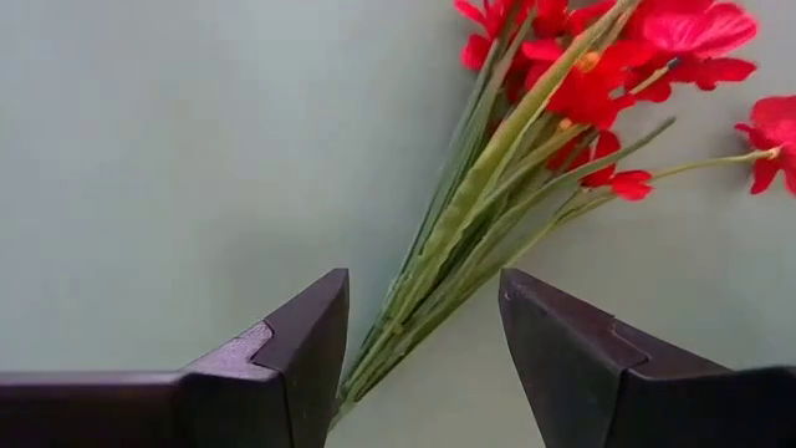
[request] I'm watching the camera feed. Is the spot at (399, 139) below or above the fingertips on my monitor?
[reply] above
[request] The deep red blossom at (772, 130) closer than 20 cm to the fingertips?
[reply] yep
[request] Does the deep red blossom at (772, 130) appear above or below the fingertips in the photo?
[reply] above
